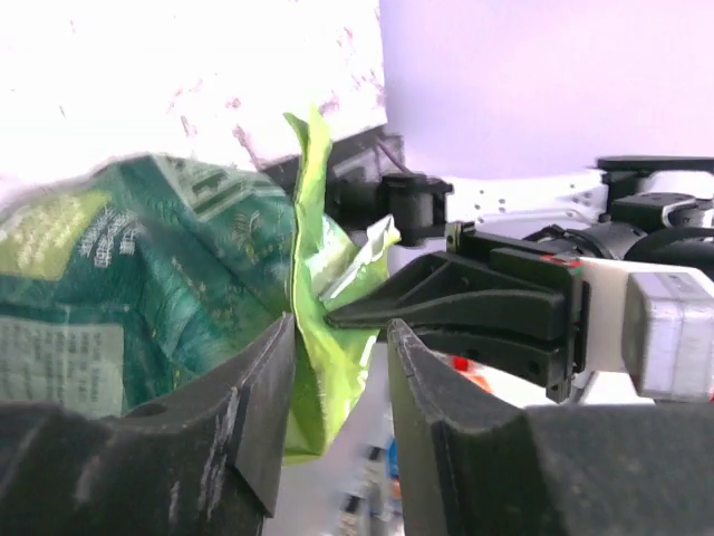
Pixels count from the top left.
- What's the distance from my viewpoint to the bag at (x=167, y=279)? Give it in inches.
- 7.7 inches
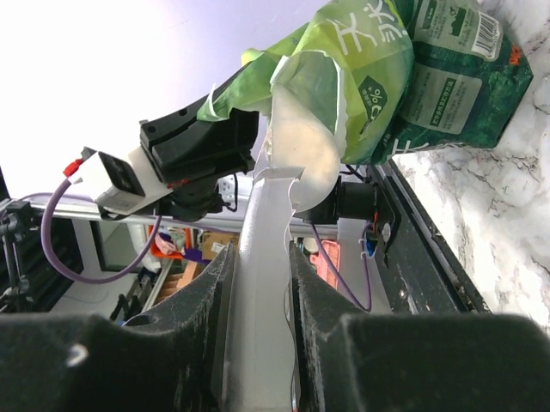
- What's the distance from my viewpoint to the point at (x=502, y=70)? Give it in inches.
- 9.3 inches
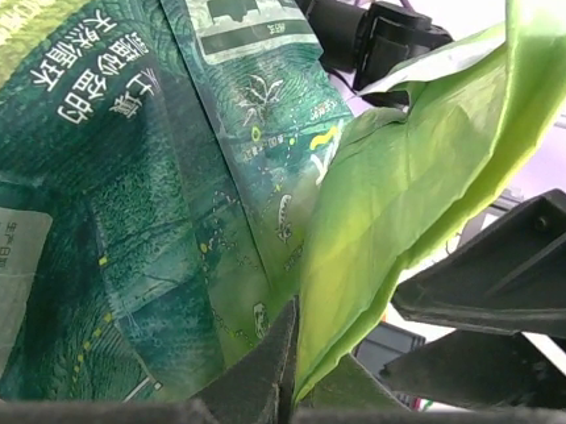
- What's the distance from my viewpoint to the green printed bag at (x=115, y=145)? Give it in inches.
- 4.9 inches
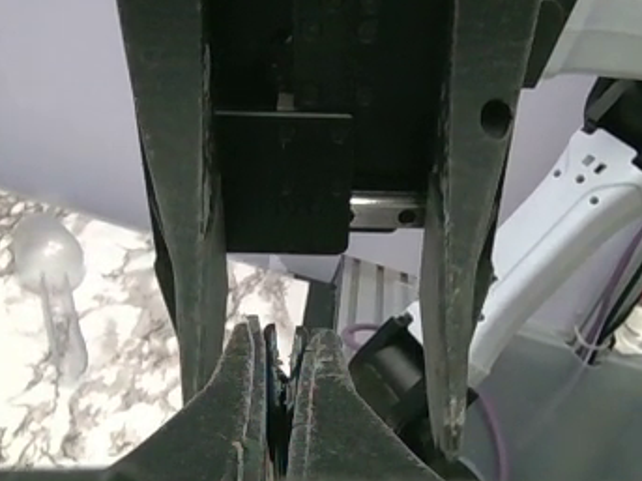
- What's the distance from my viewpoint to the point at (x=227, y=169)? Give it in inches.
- 8.5 inches
